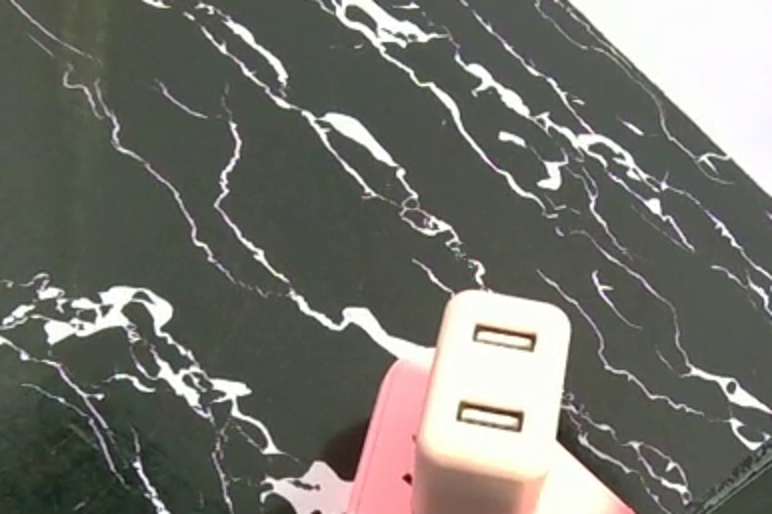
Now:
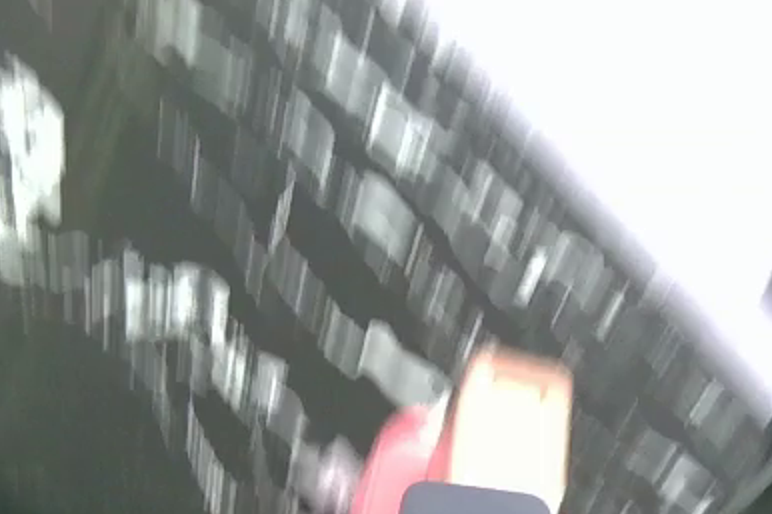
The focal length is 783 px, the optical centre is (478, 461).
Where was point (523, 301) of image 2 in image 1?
[552, 181]
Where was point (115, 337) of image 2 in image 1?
[34, 347]
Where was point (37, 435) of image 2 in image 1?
out of view
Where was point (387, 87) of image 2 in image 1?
out of view
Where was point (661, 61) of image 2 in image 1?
out of view
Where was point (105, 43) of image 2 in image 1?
out of view
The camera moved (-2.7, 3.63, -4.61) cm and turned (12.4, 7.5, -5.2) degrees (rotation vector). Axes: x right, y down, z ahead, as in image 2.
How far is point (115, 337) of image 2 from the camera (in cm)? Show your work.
In image 1: (34, 347)
Lens distortion: small
With the camera's turn undone = (34, 347) rotated by (-12.4, -7.5, 5.2) degrees = (-100, 467)
Shift in x = -100 - 115 = -215 px
Pixels from centre = -100 - 478 = -578 px
Depth = (focal length * move right - pixels from centre * move ahead) / shift = (783 * (-2.7) - (-578) * (-4.61)) / (-215) = (-2114.1 - 2664.58) / (-215) = -4778.68 / (-215) = 22.2 cm
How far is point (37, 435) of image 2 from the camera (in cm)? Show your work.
In image 1: out of view, so can't triangulate
Estimated depth ≈ 19.5 cm
